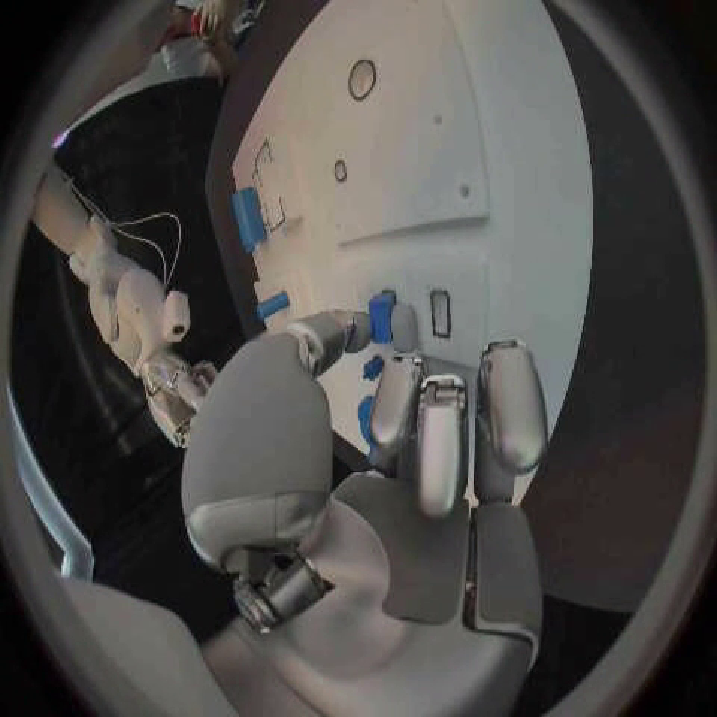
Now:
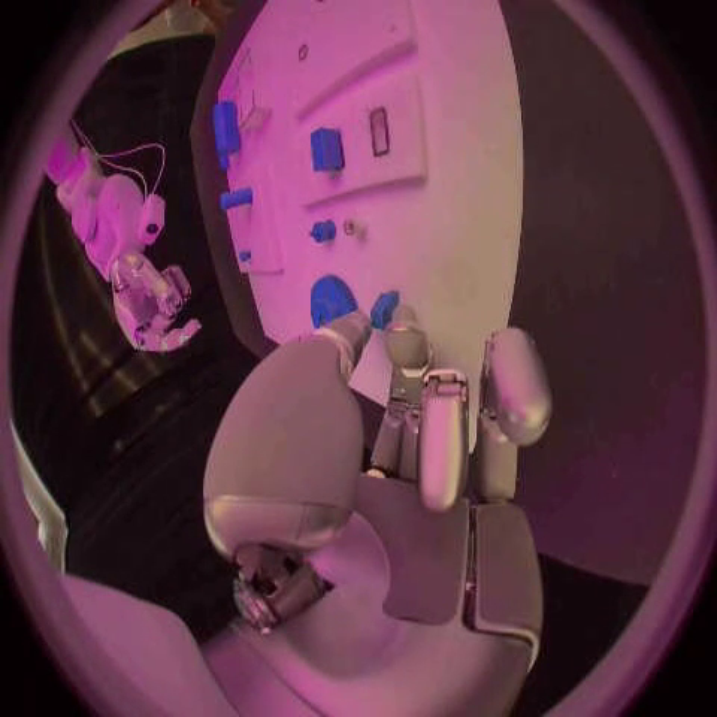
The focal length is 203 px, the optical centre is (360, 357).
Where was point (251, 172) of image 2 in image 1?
[283, 272]
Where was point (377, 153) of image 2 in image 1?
[436, 332]
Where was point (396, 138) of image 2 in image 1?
[458, 321]
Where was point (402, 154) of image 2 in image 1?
[463, 341]
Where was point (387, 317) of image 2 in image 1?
hidden
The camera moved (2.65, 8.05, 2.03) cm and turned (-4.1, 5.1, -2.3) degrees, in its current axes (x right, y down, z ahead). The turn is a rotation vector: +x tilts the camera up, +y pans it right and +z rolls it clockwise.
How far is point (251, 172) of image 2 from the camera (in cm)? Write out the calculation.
Same point in image 1: (283, 272)
Lens distortion: too large to triangulate
Depth ≈ 18.5 cm
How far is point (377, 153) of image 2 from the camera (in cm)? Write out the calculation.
Same point in image 1: (436, 332)
Lens distortion: small
Corrected for the turn = (436, 332) rotated by (4.1, -5.1, 2.3) degrees = (418, 321)
Shift in y = 321 − 153 = 168 px
Pixels from centre = 321 − 357 = -36 px
Depth = (focal length × move down − pixels from centre × move ahead) / shift = (203 × 8.05 − (-36) × 2.03) / 168 = (1634.15 − (-73.08)) / 168 = 1707.23 / 168 = 10.2 cm
